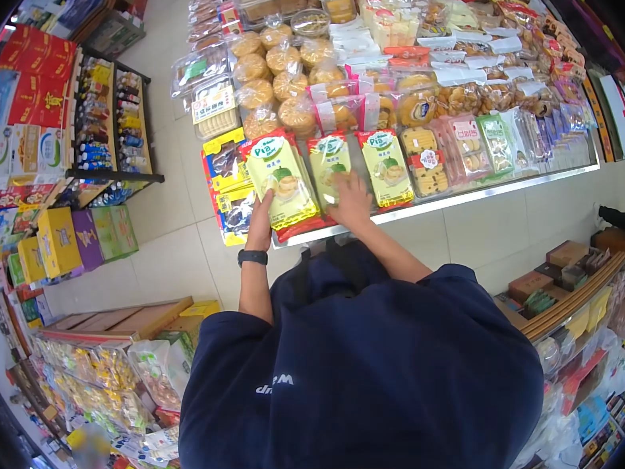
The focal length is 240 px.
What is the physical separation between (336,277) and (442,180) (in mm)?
412

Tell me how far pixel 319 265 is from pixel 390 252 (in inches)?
6.03

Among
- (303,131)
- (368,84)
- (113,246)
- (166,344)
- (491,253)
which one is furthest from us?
(491,253)

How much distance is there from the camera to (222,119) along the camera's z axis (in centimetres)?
63.9

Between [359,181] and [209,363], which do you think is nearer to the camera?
[209,363]

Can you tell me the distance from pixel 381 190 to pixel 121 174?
1.489 metres

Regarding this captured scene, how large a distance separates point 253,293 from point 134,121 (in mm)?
1698

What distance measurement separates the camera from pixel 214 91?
0.627m

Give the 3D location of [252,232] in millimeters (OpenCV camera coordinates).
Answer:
(-127, -4, 505)

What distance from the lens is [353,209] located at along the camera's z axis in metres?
0.552

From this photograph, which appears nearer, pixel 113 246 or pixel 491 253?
pixel 113 246

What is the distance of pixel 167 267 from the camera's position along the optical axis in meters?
1.670

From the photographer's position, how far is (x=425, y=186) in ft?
1.971

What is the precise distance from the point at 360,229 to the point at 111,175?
1.437 m

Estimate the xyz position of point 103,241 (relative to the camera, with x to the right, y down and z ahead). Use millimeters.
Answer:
(-1467, 37, 1241)

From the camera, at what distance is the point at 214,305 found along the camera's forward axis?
1579 millimetres

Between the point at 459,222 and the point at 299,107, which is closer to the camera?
the point at 299,107

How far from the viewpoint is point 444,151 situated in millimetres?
586

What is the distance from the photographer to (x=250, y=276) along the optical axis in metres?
0.479

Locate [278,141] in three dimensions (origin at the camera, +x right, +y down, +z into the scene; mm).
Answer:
(-73, -206, 506)

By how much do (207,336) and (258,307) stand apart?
0.119m

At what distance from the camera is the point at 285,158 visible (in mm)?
514

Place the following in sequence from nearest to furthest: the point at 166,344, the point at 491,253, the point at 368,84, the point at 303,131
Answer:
the point at 368,84 < the point at 303,131 < the point at 166,344 < the point at 491,253
